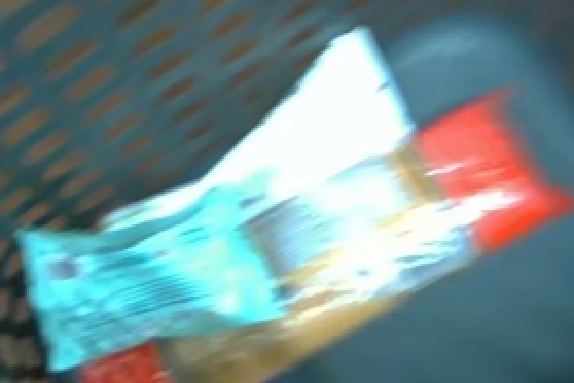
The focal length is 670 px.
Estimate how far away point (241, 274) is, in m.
0.365
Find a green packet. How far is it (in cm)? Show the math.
Location: (163, 279)
Endpoints: (32, 302), (257, 250)
Size in pixels = √((257 - 32)² + (302 - 250)²) = 231 px
Physical size ≈ 13.1 cm
Depth = focal length · physical size / size in pixels = 670 · 13.1 / 231 = 38.0 cm
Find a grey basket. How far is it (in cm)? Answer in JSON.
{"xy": [9, 62], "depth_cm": 27.2}
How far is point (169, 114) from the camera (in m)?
0.362
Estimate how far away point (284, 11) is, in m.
0.335
